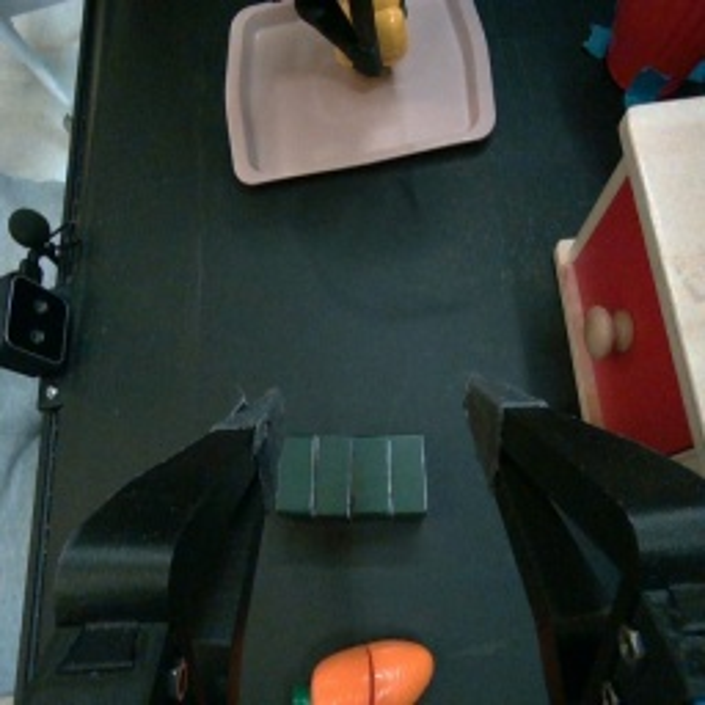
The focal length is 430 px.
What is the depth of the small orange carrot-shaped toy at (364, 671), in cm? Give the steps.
Real size ≈ 6.3 cm
Edge pixels: (315, 671), (430, 671)
Size in pixels = 430 − 315 = 115 px
Depth = focal length × real size / size in pixels = 430 × 6.3 / 115 = 23.6 cm
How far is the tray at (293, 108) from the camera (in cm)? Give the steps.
Real size ≈ 22.5 cm
Edge pixels: (228, 98), (487, 66)
Size in pixels = √((487 − 228)² + (98 − 66)²) = 261 px
Depth = focal length × real size / size in pixels = 430 × 22.5 / 261 = 37.1 cm
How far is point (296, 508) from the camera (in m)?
0.248
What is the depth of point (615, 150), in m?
0.347
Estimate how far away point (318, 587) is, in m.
0.268
